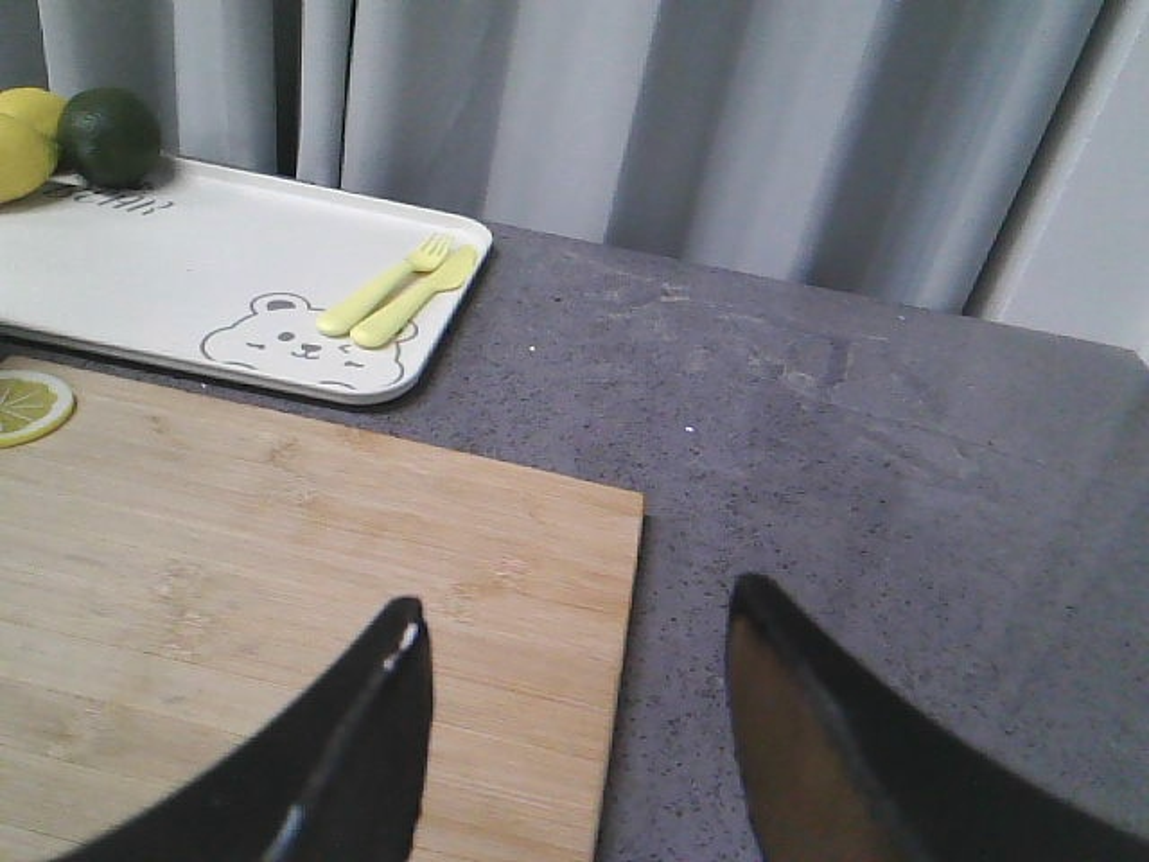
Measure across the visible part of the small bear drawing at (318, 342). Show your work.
Physical span ≈ 10.2 cm
Edge pixels: (234, 323), (400, 362)
Span in pixels = √((400 - 234)² + (362 - 323)²) = 171 px
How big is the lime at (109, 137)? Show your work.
Physical span ≈ 6.7 cm
Edge pixels: (109, 88), (109, 185)
Span in pixels = 185 - 88 = 97 px
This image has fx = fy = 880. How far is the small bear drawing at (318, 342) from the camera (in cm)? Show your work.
Depth = focal length × physical span / span in pixels = 880 × 10.2 / 171 = 52.5 cm
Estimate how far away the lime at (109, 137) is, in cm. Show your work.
Depth = focal length × physical span / span in pixels = 880 × 6.7 / 97 = 60.8 cm
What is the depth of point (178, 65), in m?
0.73
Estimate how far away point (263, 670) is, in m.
0.32
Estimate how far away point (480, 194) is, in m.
0.77
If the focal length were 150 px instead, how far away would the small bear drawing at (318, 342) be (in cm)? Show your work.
Depth = focal length × physical span / span in pixels = 150 × 10.2 / 171 = 8.9 cm
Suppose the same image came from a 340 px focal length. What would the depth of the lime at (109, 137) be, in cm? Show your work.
Depth = focal length × physical span / span in pixels = 340 × 6.7 / 97 = 23.5 cm
